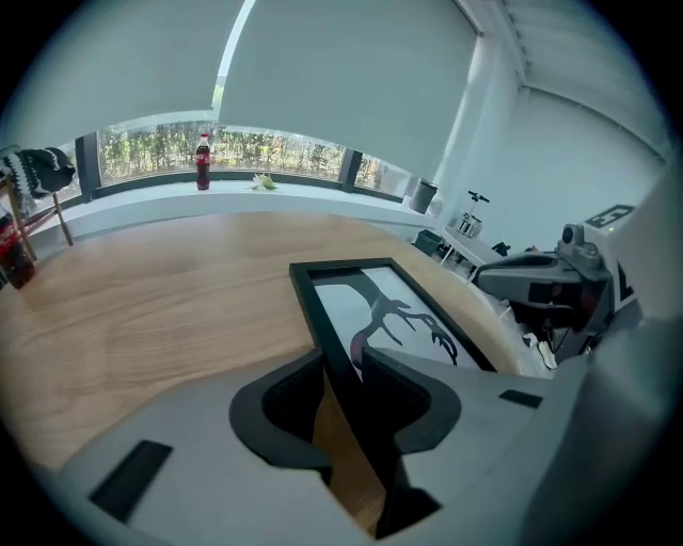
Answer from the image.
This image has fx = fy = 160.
the spot at pixel (x=222, y=226)–the spot at pixel (x=337, y=161) distance (inches): 43.6
depth of the spot at pixel (x=225, y=343) (inches): 3.9
greater camera distance (the spot at pixel (x=323, y=339), the spot at pixel (x=435, y=293)): spot at pixel (x=435, y=293)
point-to-point distance the spot at pixel (x=435, y=293)–the spot at pixel (x=323, y=339) (inches): 6.1
farther item, the spot at pixel (x=283, y=234) vs the spot at pixel (x=337, y=161): spot at pixel (x=337, y=161)
lens-to-spot at pixel (x=279, y=146) distance (inches): 32.3
camera-to-spot at pixel (x=222, y=226) distance (inches): 9.0
